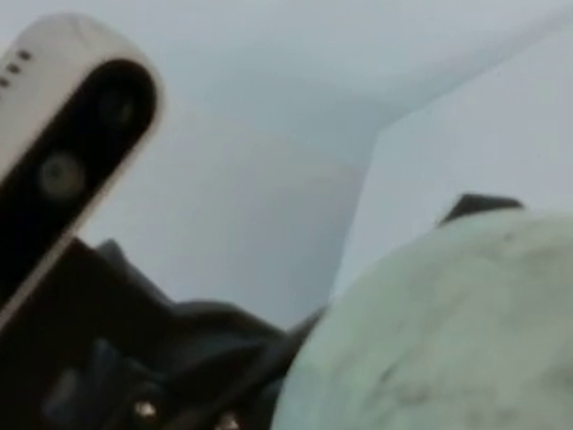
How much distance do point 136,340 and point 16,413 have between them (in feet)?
0.092

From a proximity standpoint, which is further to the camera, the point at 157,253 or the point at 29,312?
the point at 157,253

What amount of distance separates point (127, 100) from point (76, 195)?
0.020m

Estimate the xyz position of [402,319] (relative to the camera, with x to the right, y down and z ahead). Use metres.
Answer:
(0.012, 0.011, 0.121)

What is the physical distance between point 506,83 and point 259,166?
526 mm

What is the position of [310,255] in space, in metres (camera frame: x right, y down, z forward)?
(0.032, 0.055, 1.544)

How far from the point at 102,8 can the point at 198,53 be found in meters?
0.121

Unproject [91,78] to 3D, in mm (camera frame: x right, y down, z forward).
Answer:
(-36, -25, 211)

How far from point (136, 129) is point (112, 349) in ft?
0.146

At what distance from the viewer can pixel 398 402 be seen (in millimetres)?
109

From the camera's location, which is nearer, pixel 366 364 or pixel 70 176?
pixel 366 364

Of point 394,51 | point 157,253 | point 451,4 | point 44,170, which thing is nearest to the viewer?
point 44,170

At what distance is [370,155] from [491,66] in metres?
0.404

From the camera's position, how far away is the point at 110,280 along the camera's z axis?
0.758 ft

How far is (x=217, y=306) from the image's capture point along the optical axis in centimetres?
24.3

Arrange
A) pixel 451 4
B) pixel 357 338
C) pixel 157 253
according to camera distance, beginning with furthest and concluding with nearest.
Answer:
1. pixel 157 253
2. pixel 451 4
3. pixel 357 338

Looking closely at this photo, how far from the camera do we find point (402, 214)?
121.9cm

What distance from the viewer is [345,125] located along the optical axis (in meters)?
1.402

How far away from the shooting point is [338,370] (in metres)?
0.124

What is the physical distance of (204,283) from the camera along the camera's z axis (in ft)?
4.916

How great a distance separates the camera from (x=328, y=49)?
1.172 meters

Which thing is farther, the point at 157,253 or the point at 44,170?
the point at 157,253

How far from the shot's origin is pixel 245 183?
1530mm
